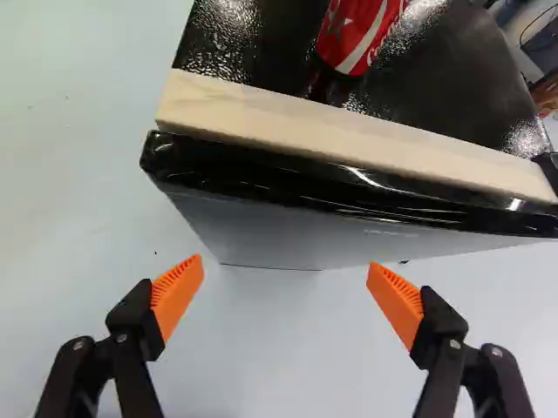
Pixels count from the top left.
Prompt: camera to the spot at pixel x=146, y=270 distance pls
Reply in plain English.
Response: That's 76.7 centimeters.

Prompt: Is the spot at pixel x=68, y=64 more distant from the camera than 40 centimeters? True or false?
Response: true

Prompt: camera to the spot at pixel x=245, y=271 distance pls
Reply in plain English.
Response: It's 88.1 centimeters away.

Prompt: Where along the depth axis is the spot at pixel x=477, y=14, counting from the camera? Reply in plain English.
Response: Close to 35.9 centimeters.

